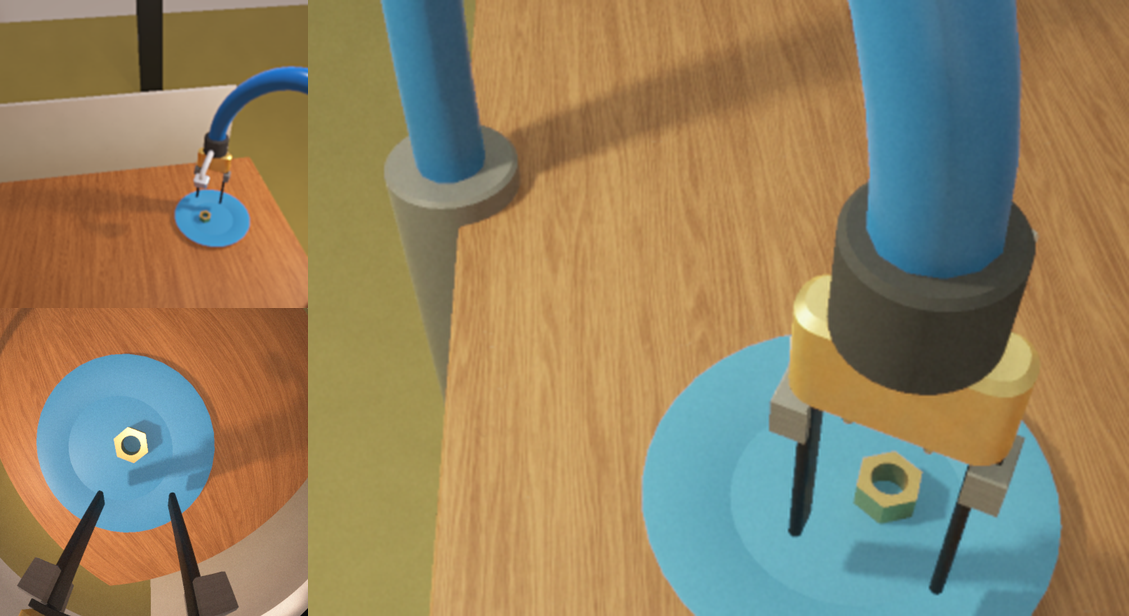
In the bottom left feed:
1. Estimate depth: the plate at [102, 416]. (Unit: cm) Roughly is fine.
The camera is 14 centimetres from the plate at [102, 416].
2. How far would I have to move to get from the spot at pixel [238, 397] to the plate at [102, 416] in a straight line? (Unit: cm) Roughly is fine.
17 centimetres
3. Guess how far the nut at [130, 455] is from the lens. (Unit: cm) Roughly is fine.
I'd say 14 centimetres.
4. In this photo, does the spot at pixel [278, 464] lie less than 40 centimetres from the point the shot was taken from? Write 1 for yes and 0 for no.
1
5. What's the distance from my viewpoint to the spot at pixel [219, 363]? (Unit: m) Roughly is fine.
0.14 metres, roughly.
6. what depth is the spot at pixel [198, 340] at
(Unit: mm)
It's about 127 millimetres away.
